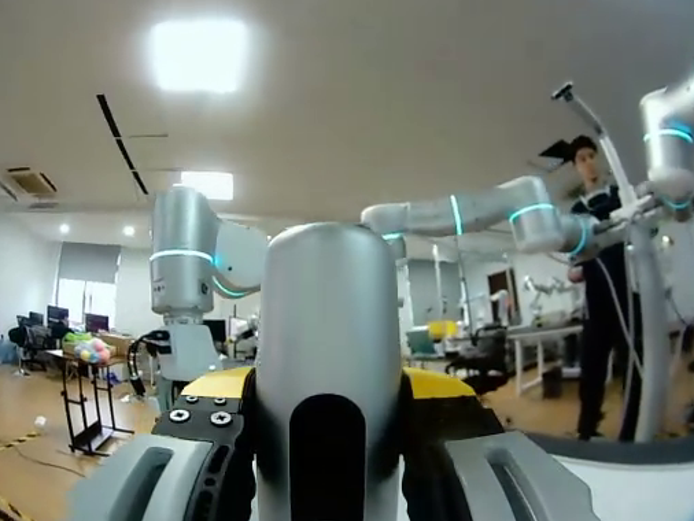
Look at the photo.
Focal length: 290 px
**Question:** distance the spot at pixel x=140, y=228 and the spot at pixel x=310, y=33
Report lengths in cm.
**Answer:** I get 383.8 centimetres.

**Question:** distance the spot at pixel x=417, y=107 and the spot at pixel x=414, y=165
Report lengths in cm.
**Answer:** I get 93.2 centimetres.

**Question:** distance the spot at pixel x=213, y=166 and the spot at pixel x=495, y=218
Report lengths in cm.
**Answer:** I get 284.9 centimetres.

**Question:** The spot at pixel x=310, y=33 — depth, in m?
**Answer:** The spot at pixel x=310, y=33 sits about 1.382 metres away.

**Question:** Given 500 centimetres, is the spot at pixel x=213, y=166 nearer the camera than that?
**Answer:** Yes

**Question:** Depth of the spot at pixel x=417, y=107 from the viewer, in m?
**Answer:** The depth is 2.130 metres.

